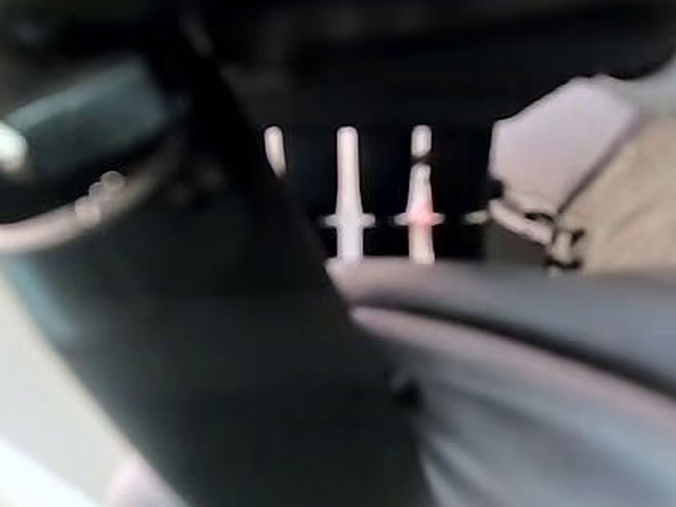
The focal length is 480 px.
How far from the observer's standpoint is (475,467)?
0.293 ft

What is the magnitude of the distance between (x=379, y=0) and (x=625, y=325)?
7.1 centimetres

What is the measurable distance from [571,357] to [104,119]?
8.4 cm

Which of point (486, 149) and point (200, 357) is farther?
point (486, 149)

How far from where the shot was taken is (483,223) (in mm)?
130

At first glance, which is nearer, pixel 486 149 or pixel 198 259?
pixel 198 259

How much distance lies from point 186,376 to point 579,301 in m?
0.070

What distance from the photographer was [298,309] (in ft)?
0.234

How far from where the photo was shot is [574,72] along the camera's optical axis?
0.076 metres

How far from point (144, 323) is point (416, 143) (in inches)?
3.27

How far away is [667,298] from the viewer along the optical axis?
0.274 feet

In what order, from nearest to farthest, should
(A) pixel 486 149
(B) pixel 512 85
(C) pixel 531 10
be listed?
1. (C) pixel 531 10
2. (B) pixel 512 85
3. (A) pixel 486 149

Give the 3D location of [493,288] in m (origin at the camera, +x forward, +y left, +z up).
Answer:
(0.094, -0.031, -0.007)

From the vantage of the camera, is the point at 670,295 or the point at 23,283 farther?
the point at 670,295

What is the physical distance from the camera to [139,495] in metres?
0.101

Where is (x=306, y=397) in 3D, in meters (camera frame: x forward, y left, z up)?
(0.075, 0.005, -0.022)

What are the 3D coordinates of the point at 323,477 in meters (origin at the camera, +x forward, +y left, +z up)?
(0.081, 0.002, -0.036)

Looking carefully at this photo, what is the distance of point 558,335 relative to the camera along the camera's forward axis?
89 mm

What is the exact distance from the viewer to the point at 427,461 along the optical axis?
9.1 centimetres

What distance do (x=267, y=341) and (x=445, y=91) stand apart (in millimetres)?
49

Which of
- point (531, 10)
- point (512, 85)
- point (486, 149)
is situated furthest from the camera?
point (486, 149)

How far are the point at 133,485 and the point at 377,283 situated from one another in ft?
0.205

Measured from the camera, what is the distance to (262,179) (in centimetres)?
6.6
